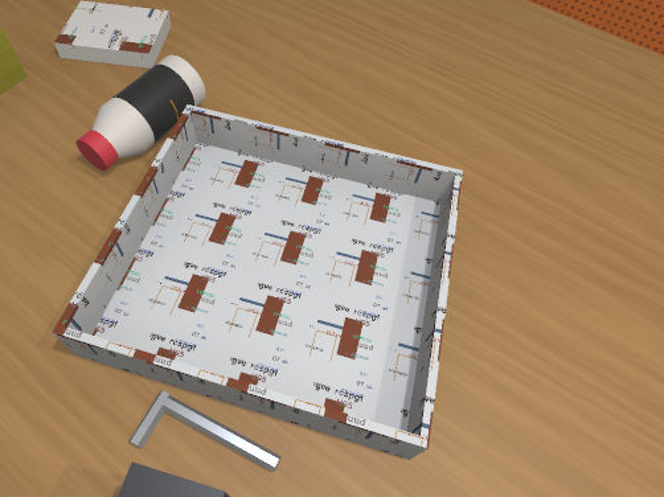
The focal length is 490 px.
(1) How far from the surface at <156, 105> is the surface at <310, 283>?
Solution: 7.3 inches
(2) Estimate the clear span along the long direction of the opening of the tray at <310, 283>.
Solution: 8.2 inches
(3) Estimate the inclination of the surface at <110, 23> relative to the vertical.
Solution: 90°
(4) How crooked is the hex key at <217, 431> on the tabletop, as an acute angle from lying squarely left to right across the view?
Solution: 24°
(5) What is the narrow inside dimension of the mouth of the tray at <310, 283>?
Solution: 7.3 inches
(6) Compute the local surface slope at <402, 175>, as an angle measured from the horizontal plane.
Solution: 90°
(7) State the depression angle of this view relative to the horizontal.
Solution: 59°
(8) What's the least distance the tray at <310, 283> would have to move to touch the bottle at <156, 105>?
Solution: 0.5 inches
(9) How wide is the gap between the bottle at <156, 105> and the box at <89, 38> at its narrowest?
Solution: 1.4 inches
